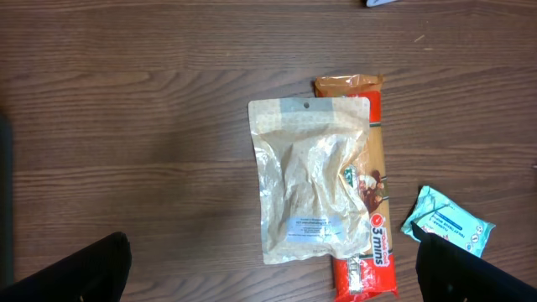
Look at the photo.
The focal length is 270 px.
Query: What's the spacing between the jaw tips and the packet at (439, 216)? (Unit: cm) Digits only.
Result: 39.6
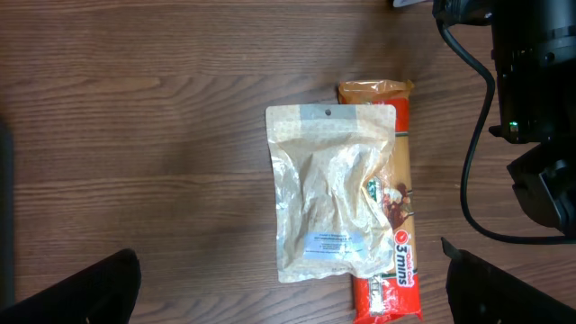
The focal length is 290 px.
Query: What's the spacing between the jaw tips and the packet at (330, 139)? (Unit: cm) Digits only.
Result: 28.9
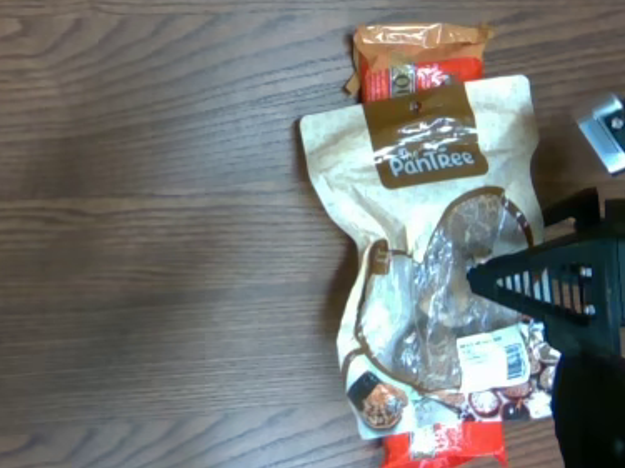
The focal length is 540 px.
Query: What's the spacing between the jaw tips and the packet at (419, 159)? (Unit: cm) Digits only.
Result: 29.1
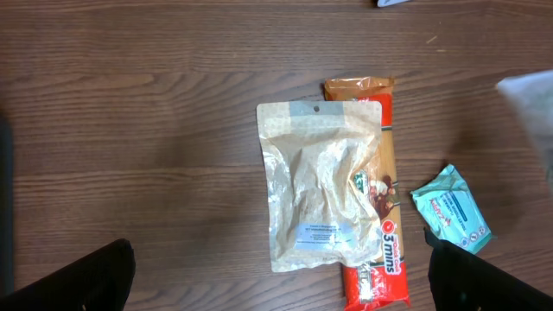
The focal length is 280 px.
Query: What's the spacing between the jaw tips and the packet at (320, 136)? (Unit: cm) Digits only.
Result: 27.1
